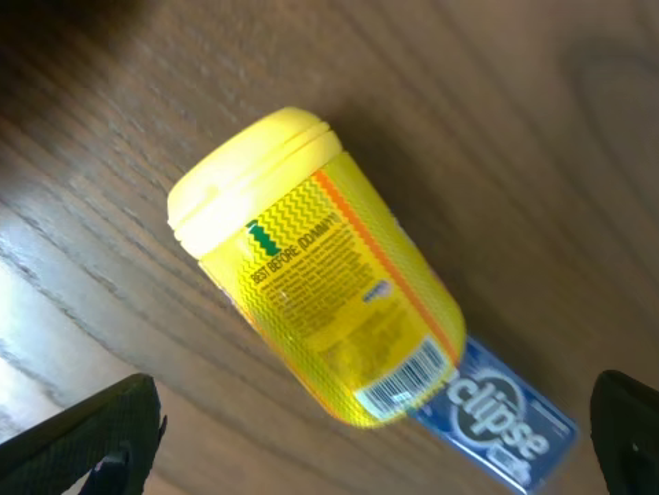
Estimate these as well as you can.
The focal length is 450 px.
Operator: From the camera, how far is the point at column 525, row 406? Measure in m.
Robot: Its depth is about 0.172 m.
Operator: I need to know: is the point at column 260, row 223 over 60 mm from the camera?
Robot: Yes.
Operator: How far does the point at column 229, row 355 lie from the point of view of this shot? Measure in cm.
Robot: Depth: 17.6 cm.
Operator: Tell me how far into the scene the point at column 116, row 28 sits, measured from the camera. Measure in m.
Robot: Approximately 0.158 m.
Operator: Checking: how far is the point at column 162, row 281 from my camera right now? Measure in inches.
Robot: It's 6.7 in away.
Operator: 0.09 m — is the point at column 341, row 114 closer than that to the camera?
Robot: No.
